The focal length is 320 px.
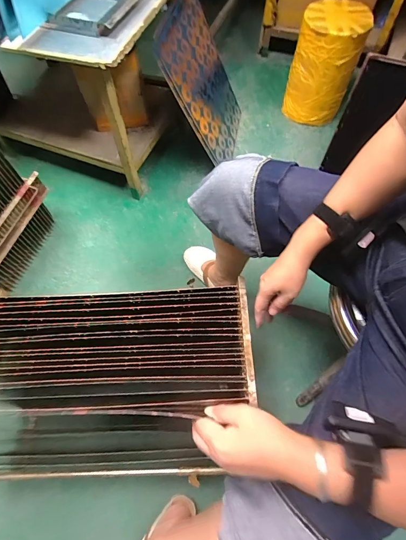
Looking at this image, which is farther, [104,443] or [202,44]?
[202,44]

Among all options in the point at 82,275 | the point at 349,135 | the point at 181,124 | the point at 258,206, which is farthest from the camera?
the point at 181,124

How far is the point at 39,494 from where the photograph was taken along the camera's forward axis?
2.464ft

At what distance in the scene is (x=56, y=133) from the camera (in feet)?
3.56

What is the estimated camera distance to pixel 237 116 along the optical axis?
1.26 meters

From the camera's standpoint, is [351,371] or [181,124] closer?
[351,371]

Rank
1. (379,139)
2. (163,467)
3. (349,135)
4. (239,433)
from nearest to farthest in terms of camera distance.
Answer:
(239,433) < (379,139) < (163,467) < (349,135)

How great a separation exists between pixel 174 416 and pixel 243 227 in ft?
1.25

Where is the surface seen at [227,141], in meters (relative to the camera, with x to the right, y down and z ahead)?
(0.091, -0.476, 1.173)

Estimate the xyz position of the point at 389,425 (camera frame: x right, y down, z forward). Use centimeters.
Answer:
(20.0, 16.7, 34.7)

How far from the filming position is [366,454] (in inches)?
12.52

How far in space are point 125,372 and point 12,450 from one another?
240 millimetres

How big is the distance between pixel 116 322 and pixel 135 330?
0.04 m

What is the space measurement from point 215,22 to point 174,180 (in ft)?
2.86

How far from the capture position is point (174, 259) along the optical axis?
102.4cm

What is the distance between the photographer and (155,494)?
2.478ft

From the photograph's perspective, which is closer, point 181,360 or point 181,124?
point 181,360

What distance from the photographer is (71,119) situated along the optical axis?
105.5 centimetres

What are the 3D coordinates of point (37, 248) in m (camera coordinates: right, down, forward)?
(-0.542, -0.072, 1.023)

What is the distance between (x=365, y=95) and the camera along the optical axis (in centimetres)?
61.1

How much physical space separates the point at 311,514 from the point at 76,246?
3.063 ft

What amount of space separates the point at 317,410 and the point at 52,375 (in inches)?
19.52

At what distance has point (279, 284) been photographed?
0.49 m
